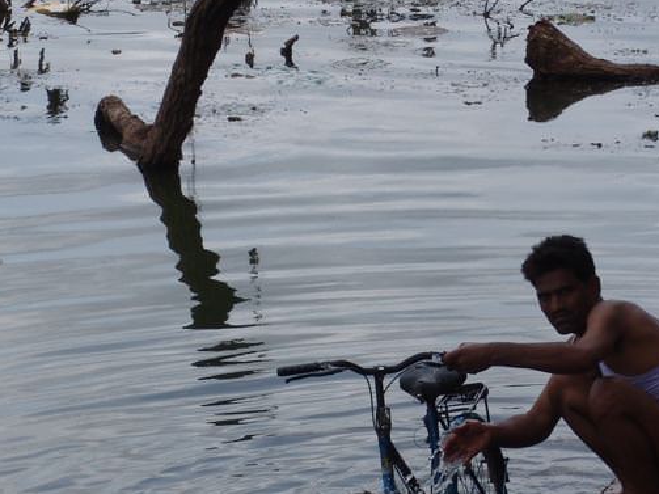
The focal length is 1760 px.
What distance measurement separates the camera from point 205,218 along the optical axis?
11.7 metres

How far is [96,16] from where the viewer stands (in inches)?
781

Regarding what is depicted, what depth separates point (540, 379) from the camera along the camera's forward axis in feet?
27.9

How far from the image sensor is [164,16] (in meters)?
19.5

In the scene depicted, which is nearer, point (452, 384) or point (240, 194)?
point (452, 384)

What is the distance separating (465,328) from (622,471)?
3.12 meters

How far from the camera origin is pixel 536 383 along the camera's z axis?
27.6 feet

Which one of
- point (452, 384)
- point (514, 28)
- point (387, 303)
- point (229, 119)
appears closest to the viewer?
point (452, 384)

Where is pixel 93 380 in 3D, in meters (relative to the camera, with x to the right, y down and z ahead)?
(-1.14, 0.64, 8.45)

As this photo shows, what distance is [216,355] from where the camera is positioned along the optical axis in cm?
893

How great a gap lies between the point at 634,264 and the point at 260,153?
386 centimetres

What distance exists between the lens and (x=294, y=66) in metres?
16.7

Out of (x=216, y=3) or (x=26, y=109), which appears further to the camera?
(x=26, y=109)

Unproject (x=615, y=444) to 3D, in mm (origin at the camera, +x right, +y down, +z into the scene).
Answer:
(972, 673, 6003)

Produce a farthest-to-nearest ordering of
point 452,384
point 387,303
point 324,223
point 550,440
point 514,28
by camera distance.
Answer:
1. point 514,28
2. point 324,223
3. point 387,303
4. point 550,440
5. point 452,384

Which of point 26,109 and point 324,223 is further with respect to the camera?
point 26,109

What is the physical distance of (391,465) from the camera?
217 inches

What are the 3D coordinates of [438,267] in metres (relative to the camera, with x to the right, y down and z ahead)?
(0.63, 0.12, 10.16)

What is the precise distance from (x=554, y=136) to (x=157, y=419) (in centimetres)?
673

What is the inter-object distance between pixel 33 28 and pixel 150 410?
38.2 feet

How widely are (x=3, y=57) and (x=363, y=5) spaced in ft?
15.7

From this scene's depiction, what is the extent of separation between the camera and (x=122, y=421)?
7.97 m

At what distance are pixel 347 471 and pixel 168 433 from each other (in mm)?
908
